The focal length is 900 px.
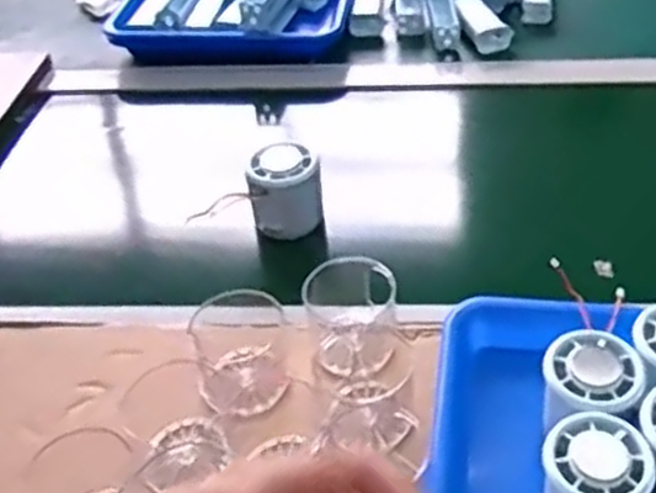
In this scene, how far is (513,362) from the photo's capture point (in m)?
0.609

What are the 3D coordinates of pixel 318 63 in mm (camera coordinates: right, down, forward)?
(-10, -192, 922)

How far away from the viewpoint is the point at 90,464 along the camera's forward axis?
0.529m

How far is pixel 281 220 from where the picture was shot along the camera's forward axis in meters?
0.715

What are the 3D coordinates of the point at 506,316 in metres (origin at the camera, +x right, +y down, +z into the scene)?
(0.121, 0.046, 0.606)

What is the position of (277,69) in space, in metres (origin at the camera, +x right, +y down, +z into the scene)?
(-0.051, -0.185, 0.924)

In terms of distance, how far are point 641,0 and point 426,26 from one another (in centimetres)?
27.9

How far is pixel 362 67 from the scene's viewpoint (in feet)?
3.024

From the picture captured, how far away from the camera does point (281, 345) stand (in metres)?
0.628

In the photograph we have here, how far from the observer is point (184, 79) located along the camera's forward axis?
92.6 cm

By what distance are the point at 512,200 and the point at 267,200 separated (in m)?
1.067

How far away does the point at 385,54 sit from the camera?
936mm

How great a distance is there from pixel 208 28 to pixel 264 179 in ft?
0.949

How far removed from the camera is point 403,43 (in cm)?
95.3

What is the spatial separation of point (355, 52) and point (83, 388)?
18.89 inches

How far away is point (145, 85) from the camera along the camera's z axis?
93.4 cm

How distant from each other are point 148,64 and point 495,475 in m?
0.579
